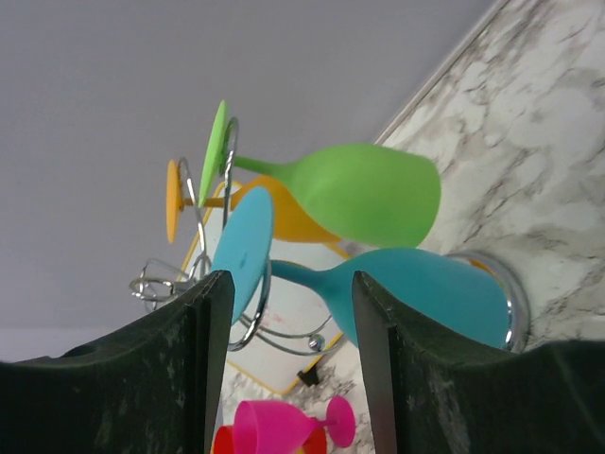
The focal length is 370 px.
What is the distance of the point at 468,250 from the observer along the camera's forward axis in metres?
0.452

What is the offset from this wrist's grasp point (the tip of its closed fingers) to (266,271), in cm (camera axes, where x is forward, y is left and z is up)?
(1.7, 1.2, 0.1)

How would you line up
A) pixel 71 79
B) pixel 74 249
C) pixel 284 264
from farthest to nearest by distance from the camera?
pixel 74 249 > pixel 71 79 > pixel 284 264

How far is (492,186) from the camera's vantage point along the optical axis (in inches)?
17.30

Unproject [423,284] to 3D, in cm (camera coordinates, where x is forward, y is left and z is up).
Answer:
(21.3, -6.8, -3.1)

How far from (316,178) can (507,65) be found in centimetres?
34.9

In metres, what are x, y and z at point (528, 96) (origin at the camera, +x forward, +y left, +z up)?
(0.420, -0.256, 0.153)

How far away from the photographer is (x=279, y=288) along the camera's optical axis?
586 mm

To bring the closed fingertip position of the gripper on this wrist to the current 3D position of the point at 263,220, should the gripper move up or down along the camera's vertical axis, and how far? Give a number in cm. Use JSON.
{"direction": "up", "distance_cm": 2.4}

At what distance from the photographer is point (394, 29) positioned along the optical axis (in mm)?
490

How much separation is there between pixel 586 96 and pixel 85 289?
3.043ft

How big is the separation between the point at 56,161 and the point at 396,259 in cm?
51.7

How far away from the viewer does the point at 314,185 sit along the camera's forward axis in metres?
0.260

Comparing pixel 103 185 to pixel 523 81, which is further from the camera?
pixel 103 185

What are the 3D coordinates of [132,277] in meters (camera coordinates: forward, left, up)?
(0.817, 0.382, -0.106)

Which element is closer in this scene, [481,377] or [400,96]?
[481,377]

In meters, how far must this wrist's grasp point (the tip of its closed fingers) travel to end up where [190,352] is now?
0.062

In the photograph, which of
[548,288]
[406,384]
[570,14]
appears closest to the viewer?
[406,384]

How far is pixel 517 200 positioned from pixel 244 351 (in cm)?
50.9

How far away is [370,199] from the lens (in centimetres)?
25.5

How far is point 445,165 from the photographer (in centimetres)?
50.3

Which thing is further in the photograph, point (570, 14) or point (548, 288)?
point (570, 14)

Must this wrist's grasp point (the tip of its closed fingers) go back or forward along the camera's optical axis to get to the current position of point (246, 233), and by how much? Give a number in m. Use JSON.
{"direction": "forward", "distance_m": 0.042}

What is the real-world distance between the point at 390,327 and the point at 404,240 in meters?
0.197

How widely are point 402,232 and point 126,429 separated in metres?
0.231

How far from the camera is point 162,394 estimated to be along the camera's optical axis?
75mm

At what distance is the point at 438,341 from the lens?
0.245 feet
